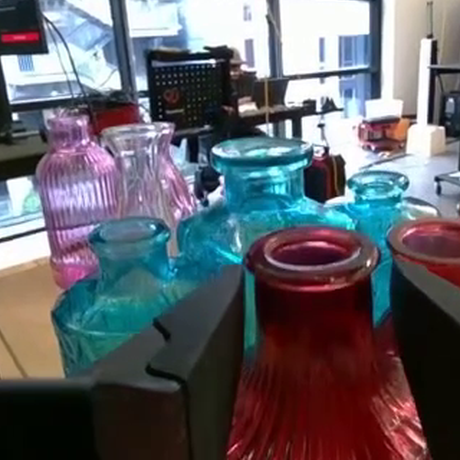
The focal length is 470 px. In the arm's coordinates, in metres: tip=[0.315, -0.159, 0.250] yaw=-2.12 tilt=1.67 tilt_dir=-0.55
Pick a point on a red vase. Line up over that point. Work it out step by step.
Red vase: at (325, 408)
Going straight down, the gripper lands at: (320, 281)
Offset right in the picture ~ -0.001 m
Offset up in the picture ~ -0.018 m
Picture right, in the arm's axes = (cos(yaw), sin(yaw)) = (cos(-2.12), sin(-2.12)) = (-0.522, -0.853)
Picture up, in the arm's axes = (-sin(yaw), cos(yaw)) = (0.853, -0.522)
Move = offset right * picture right + offset up * picture up = -0.001 * (-0.522, -0.853) + (-0.018) * (0.853, -0.522) = (-0.015, 0.010) m
Goal = tip + move = (0.315, -0.159) + (-0.015, 0.010) = (0.300, -0.149) m
Length of the move = sqrt((-0.015)**2 + 0.010**2) = 0.018 m
Lined up to begin with (within 0.02 m)? 0.018 < 0.02, so yes
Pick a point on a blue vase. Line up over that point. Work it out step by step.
Blue vase: at (114, 302)
Going straight down, the gripper lands at: (320, 281)
Offset right in the picture ~ -0.070 m
Offset up in the picture ~ 0.051 m (measured parallel to the ground, though from here the point appears below the landing spot)
Picture right, in the arm's axes = (cos(yaw), sin(yaw)) = (cos(-2.12), sin(-2.12)) = (-0.522, -0.853)
Picture up, in the arm's axes = (-sin(yaw), cos(yaw)) = (0.853, -0.522)
Move = offset right * picture right + offset up * picture up = -0.070 * (-0.522, -0.853) + 0.051 * (0.853, -0.522) = (0.080, 0.033) m
Goal = tip + move = (0.315, -0.159) + (0.080, 0.033) = (0.395, -0.126) m
Length of the move = sqrt(0.080**2 + 0.033**2) = 0.087 m
Lined up to begin with (within 0.02 m)? 0.087 >= 0.02, so no
